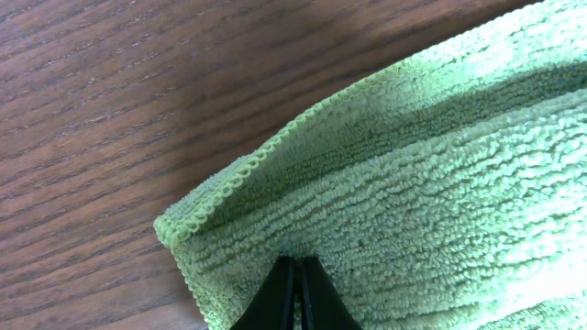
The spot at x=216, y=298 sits 9 centimeters from the camera.
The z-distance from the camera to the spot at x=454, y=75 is 9 centimeters.
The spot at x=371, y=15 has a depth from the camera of 9 centimeters.
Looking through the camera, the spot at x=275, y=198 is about 9 centimeters away.
